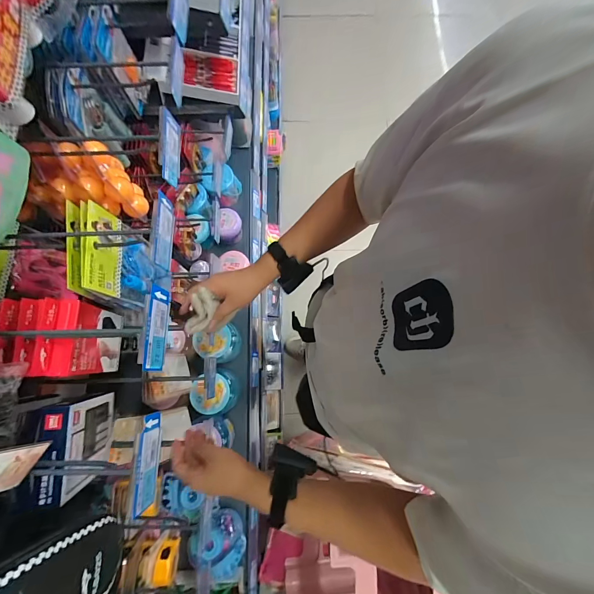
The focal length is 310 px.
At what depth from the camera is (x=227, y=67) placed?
0.74 metres

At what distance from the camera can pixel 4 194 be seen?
0.33m

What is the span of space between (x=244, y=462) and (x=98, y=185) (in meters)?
0.47

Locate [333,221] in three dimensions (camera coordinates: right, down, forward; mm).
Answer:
(60, -126, 507)

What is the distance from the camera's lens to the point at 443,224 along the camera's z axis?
235 mm

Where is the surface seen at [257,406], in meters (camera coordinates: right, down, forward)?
(-0.139, 0.386, 1.072)

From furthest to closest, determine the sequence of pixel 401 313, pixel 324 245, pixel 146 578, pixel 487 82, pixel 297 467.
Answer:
1. pixel 146 578
2. pixel 324 245
3. pixel 297 467
4. pixel 401 313
5. pixel 487 82

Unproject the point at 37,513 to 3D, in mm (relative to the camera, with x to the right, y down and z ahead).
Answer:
(-298, 248, 350)

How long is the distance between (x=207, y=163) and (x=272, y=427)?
99.7 cm

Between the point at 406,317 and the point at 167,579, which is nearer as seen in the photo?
the point at 406,317

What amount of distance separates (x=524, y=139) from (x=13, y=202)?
1.591 ft

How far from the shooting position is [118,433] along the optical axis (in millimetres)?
601

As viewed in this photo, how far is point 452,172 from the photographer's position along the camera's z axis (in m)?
0.23

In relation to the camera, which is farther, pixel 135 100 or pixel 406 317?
pixel 135 100

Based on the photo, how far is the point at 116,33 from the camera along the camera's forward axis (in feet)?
1.71

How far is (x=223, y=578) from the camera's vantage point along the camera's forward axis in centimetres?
68.2

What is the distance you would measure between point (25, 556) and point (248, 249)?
77.9 centimetres

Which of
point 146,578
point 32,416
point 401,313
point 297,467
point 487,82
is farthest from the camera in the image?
point 146,578

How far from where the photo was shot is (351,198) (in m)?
0.49

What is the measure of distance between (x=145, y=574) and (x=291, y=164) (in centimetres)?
171.7

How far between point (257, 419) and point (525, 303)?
1016 millimetres

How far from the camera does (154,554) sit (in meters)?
0.60

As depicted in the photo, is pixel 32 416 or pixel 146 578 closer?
pixel 32 416
